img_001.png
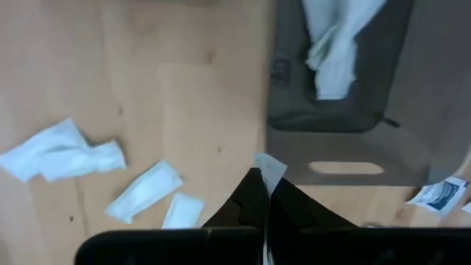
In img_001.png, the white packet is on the right.
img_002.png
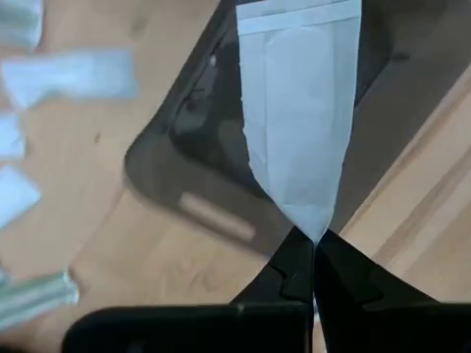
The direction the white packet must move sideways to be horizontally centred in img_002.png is right.
